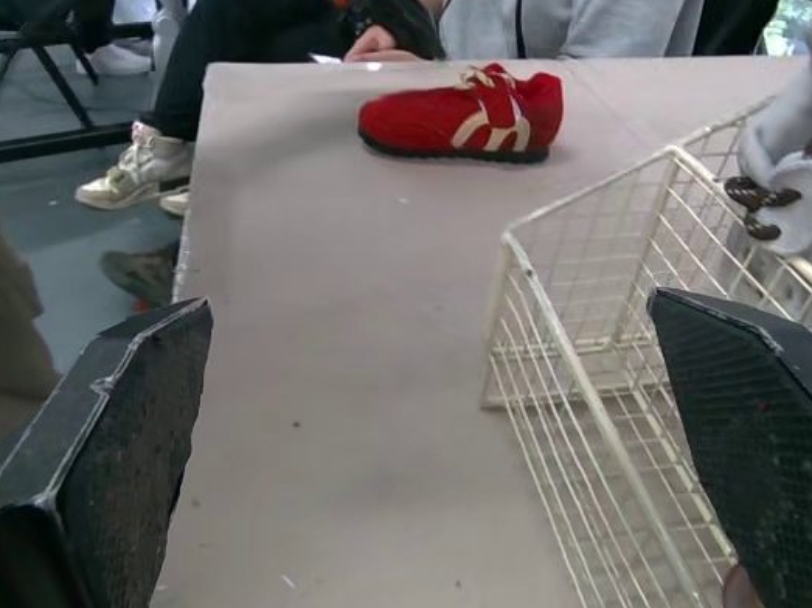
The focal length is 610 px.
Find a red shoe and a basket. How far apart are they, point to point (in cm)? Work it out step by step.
Red shoe: at (494, 117), depth ≈ 47.0 cm
Basket: at (576, 377), depth ≈ 20.0 cm
Gap across the image ≈ 14.5 cm
Depth gap = 47.0 - 20.0 = 27.0 cm
Total distance = √(gap across the image² + depth gap²) = √(14.5² + 27.0²) = 30.6 cm
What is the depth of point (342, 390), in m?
0.309
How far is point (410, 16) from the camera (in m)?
0.495
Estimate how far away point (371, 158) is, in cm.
49.5
